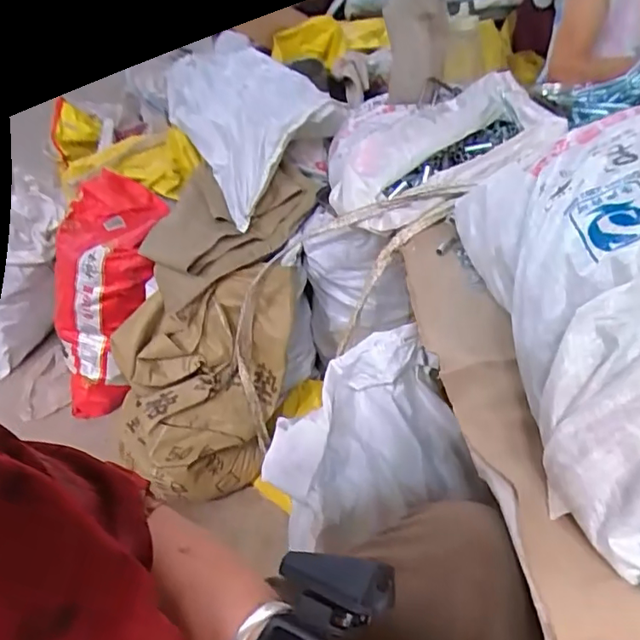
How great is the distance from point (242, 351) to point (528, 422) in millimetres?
624

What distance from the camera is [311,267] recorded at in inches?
41.21

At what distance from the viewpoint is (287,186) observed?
3.655 feet

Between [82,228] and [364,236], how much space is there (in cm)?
57.8

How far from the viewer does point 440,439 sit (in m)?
0.78

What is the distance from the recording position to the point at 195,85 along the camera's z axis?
129.1cm

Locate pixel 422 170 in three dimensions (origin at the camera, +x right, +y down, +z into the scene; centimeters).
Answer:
(15.6, -22.8, 84.7)

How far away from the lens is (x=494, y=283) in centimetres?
64.4

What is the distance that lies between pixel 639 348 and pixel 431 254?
0.38 meters

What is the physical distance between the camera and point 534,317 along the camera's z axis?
449mm

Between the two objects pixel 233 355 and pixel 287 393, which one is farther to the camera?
pixel 287 393

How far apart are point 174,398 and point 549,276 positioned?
737 millimetres

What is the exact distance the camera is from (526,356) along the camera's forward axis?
46.2 cm

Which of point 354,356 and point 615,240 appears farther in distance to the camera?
point 354,356

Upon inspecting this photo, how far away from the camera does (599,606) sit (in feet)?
1.19

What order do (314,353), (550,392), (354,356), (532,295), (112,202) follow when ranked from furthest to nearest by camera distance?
(314,353) > (112,202) > (354,356) > (532,295) > (550,392)

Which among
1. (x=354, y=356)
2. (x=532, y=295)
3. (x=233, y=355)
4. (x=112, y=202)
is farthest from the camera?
(x=112, y=202)

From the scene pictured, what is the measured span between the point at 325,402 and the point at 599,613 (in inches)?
17.65

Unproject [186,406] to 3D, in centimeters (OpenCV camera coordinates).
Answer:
(-24.0, 15.6, 100.2)

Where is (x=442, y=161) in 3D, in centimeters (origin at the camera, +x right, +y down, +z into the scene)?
(19.0, -24.6, 85.9)

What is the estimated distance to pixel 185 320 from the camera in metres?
0.99

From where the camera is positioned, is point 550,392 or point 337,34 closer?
point 550,392

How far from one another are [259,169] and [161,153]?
313 millimetres
